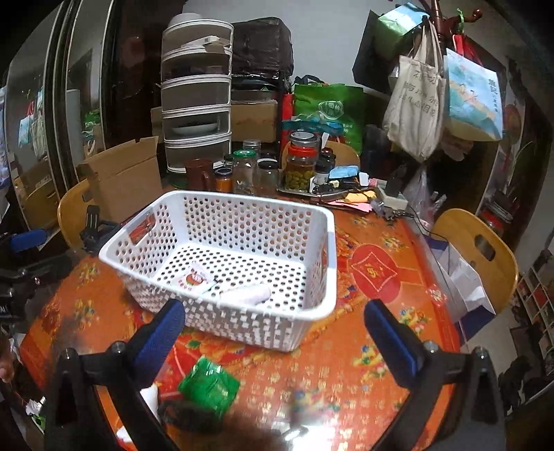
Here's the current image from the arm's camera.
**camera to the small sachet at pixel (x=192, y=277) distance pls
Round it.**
about 34 cm

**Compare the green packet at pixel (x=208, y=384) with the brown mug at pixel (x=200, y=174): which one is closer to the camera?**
the green packet

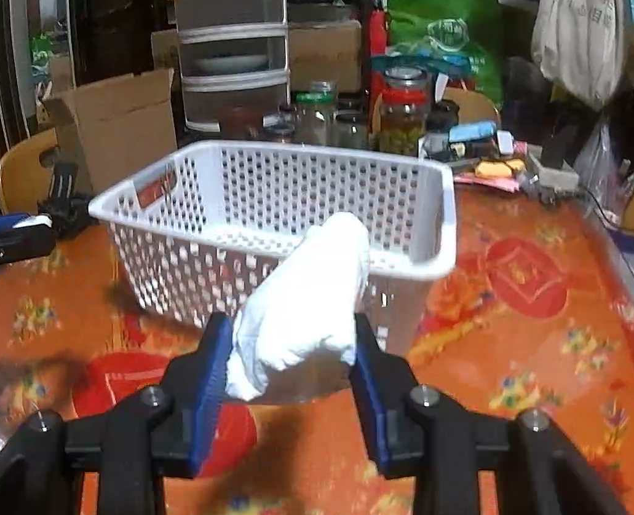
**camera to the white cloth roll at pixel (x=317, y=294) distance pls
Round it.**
about 12 cm

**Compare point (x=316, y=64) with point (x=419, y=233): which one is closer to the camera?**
point (x=419, y=233)

